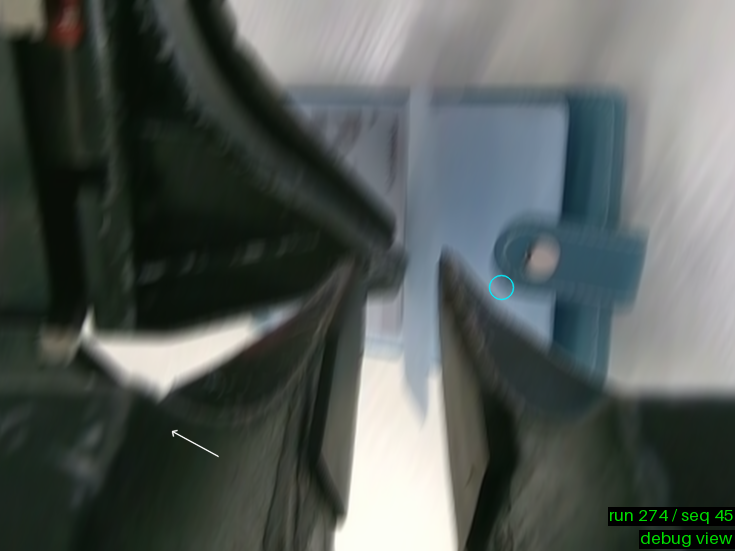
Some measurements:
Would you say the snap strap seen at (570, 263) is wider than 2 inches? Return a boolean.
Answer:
false
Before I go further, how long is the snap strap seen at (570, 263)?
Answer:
about 1.7 inches
